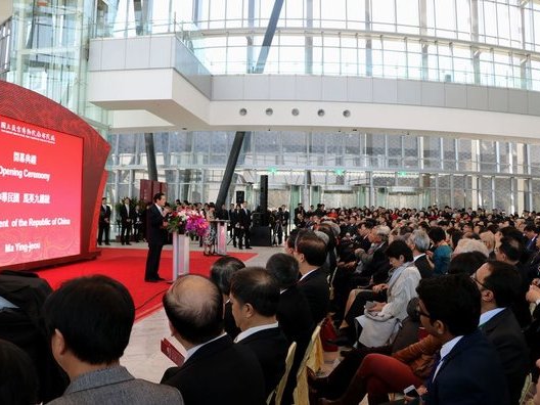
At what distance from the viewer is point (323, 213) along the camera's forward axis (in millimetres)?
14647

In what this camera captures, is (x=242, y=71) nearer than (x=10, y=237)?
No

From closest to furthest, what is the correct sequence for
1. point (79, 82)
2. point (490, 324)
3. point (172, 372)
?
point (172, 372) < point (490, 324) < point (79, 82)

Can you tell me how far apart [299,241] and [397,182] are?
56.2 ft

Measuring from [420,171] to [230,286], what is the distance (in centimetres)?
1901

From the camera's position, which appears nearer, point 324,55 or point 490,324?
point 490,324

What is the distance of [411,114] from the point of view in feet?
50.9

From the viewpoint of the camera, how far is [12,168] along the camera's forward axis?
7137mm

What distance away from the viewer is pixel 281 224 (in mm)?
17210

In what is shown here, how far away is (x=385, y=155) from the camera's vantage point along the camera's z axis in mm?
20010

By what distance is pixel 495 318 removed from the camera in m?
2.44

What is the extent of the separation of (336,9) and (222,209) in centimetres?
981

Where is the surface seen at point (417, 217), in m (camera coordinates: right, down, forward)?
(3.90, 0.39, 12.24)

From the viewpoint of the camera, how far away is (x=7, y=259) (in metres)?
7.16

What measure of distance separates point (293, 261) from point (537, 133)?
16779 millimetres

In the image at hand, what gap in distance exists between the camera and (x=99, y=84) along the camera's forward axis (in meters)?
11.7

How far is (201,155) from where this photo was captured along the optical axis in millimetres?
20119

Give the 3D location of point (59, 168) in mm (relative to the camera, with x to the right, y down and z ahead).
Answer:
(-3972, -648, 8551)

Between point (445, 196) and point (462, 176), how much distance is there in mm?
1359

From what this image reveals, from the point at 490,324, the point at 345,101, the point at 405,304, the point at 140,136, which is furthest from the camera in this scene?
the point at 140,136

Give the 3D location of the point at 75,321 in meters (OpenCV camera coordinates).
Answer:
(-0.55, 0.34, 1.28)

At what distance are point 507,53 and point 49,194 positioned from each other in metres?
19.9

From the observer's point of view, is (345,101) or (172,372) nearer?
(172,372)
